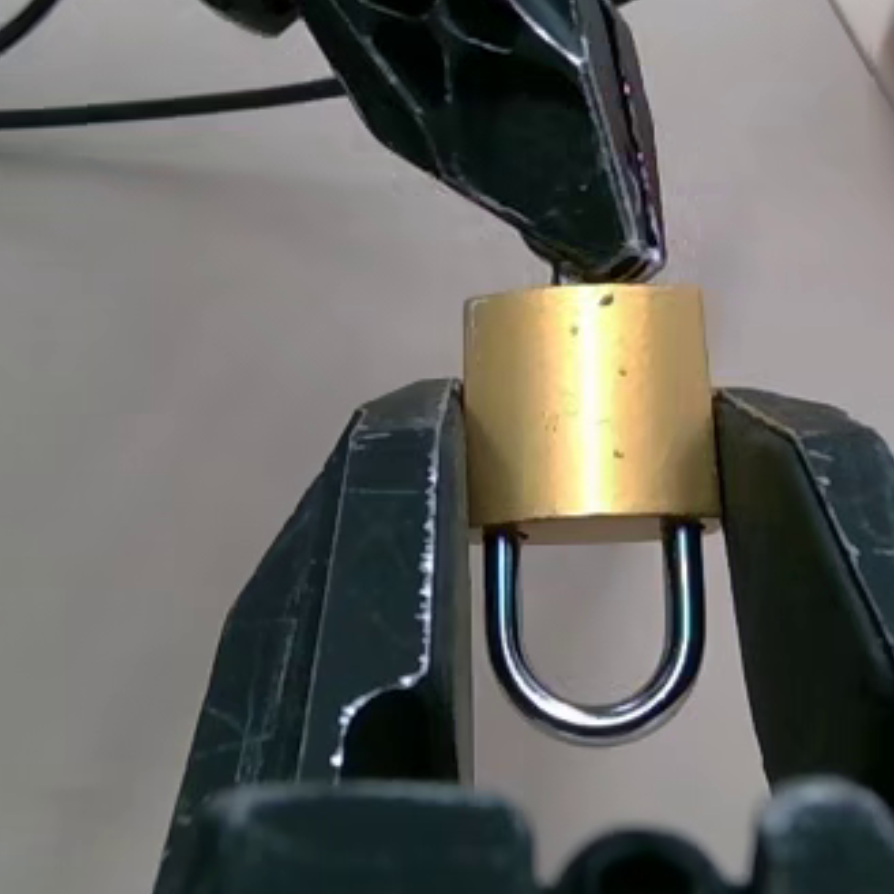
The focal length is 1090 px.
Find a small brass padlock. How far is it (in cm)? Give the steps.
Position in the image: (587, 377)
Opposite edges: (582, 288), (607, 742)
Size in the image = sqrt((607 - 582)^2 + (742 - 288)^2) = 455 px
Physical size ≈ 4.0 cm
Depth = focal length * physical size / size in the image = 1090 * 4.0 / 455 = 9.6 cm
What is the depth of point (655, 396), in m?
0.10
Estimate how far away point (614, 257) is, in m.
0.11
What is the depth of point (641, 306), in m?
0.10
